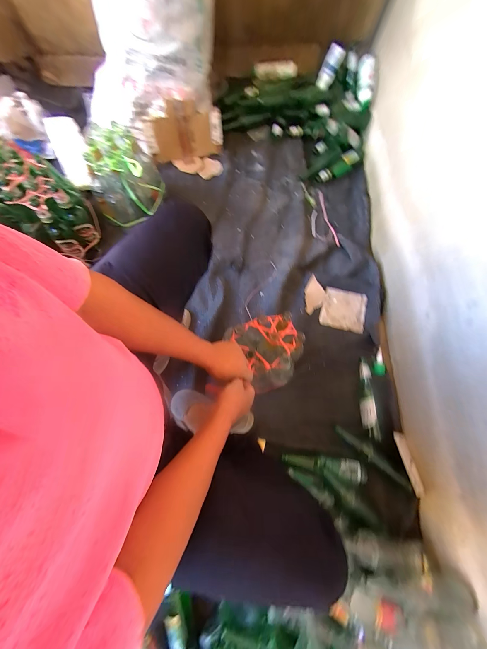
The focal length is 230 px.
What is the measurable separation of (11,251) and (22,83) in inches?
62.82

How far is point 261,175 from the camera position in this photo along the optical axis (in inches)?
42.09

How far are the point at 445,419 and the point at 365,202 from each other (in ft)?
2.893

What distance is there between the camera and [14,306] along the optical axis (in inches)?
7.86

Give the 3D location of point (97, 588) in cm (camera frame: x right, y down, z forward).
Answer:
(-11.1, 20.0, 17.6)

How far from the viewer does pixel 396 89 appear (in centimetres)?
98.6

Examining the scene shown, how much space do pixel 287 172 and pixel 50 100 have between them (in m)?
1.221

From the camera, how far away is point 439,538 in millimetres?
611

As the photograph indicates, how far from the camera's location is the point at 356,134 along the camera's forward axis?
41.55 inches

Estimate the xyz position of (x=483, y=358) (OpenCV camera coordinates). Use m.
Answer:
(0.566, 0.081, 0.562)

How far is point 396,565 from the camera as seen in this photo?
573 millimetres

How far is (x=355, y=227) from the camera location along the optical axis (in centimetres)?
100.7

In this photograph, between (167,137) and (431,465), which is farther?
(167,137)

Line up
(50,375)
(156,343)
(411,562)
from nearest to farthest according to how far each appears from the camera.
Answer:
(50,375) → (156,343) → (411,562)

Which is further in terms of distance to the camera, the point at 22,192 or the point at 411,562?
the point at 22,192

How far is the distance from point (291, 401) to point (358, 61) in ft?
4.857

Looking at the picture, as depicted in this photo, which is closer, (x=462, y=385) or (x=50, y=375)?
(x=50, y=375)

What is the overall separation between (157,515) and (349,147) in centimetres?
147.4

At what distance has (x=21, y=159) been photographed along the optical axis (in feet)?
2.266

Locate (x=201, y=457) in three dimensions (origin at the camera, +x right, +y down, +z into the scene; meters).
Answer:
(-0.064, 0.205, 0.360)

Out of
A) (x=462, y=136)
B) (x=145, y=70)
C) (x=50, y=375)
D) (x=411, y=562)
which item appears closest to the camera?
(x=50, y=375)

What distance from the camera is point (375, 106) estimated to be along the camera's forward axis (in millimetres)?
1028

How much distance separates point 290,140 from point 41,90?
4.007ft
